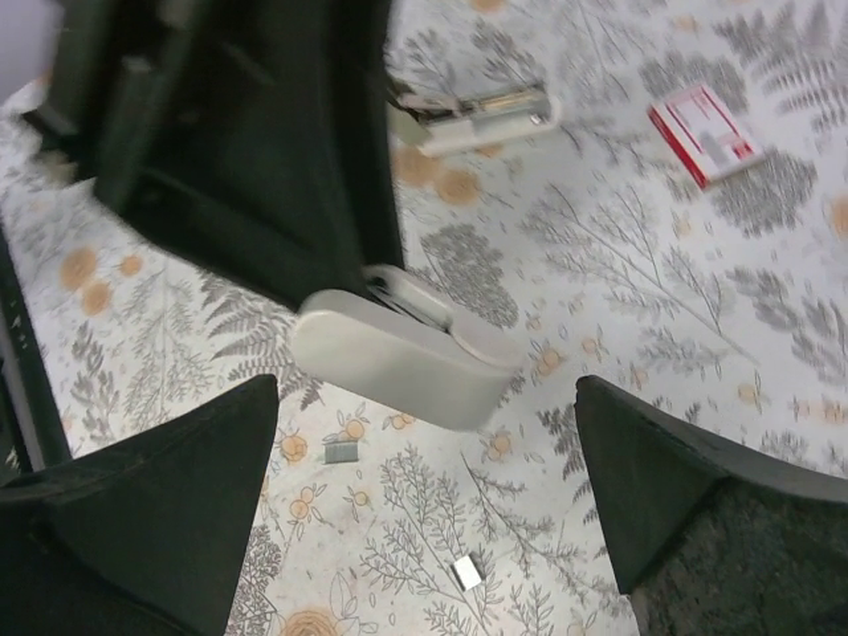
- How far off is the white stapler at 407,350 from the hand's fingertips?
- 14 mm
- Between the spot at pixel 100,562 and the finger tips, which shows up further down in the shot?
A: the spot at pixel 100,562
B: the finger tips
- A
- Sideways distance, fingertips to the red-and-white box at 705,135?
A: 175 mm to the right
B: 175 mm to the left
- A
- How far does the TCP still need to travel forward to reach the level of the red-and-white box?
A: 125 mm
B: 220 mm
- B
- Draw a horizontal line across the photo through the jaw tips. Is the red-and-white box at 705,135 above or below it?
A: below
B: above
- B
